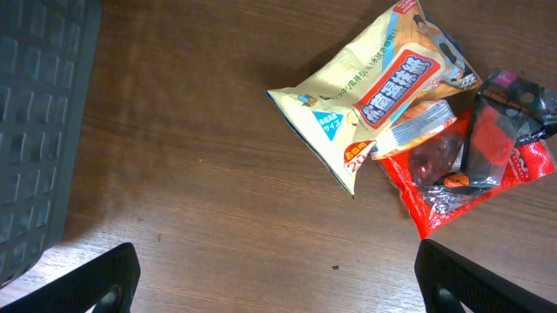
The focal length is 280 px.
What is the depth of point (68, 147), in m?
0.31
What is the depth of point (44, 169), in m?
0.27
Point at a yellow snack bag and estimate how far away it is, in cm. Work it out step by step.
Pixel: (401, 66)
Endpoints: (308, 144), (443, 35)
Apparent size = √((443 − 308)² + (144 − 35)²) = 174 px
Real size ≈ 17.9 cm
Distance = focal length × real size / apparent size = 280 × 17.9 / 174 = 28.8 cm
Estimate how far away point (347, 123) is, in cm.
27.1
